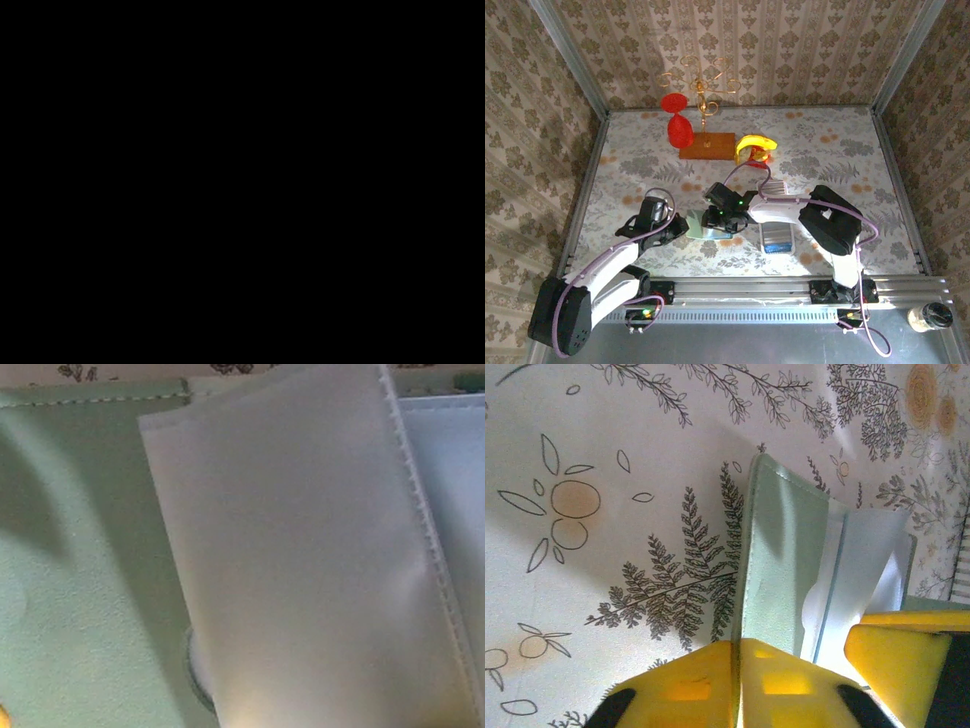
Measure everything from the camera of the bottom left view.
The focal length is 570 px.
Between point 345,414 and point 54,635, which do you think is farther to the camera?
point 54,635

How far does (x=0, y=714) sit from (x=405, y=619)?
9.5cm

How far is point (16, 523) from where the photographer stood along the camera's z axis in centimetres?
11.7

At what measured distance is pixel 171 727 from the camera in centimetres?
11.5

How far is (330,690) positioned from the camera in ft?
0.293

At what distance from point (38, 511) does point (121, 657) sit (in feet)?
0.107

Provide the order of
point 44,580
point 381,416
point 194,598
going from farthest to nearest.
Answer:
point 44,580, point 194,598, point 381,416

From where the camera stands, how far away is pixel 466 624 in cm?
7.8

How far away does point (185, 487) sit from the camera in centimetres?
9.1

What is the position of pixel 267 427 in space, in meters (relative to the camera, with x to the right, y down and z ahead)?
(0.004, -0.017, 0.082)

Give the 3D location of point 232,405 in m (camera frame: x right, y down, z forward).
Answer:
(-0.001, -0.020, 0.083)

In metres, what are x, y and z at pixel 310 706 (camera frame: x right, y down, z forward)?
(0.011, 0.026, 0.092)

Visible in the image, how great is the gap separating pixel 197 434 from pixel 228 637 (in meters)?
0.033

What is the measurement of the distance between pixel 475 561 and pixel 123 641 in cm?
7.0

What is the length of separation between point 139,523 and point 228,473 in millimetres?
25

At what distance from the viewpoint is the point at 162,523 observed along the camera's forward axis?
0.103 m

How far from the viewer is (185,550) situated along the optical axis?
0.310 ft

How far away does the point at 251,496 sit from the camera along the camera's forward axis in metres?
0.086

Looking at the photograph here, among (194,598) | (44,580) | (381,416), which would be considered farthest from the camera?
(44,580)

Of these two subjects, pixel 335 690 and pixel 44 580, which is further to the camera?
pixel 44 580

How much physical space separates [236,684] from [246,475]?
3.6 cm

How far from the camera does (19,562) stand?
12.0cm

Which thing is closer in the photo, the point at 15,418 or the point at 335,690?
the point at 335,690
